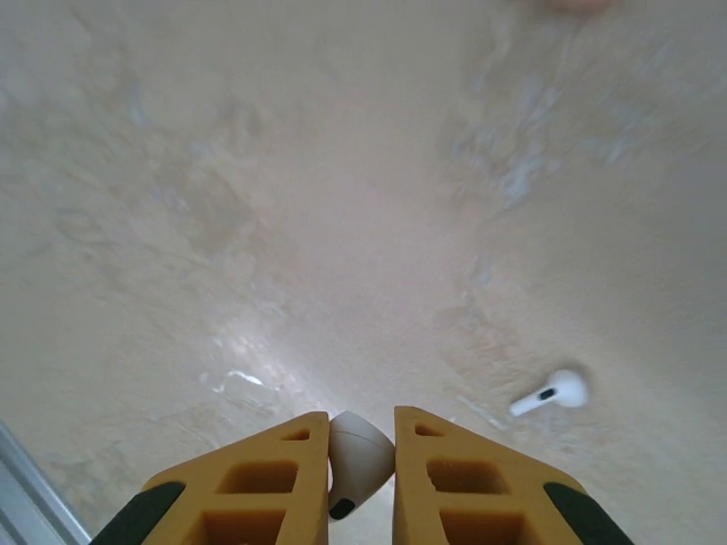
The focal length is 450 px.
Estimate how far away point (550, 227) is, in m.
0.201
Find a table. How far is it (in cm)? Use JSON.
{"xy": [261, 182], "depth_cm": 24.3}
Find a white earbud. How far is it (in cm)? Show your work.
Position in the image: (359, 454)
Edge pixels: (361, 417), (361, 504)
Size in pixels = 504 - 417 = 87 px
True size: about 1.7 cm
Distance = focal length * true size / size in pixels = 450 * 1.7 / 87 = 8.8 cm
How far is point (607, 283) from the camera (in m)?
0.194
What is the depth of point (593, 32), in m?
0.199
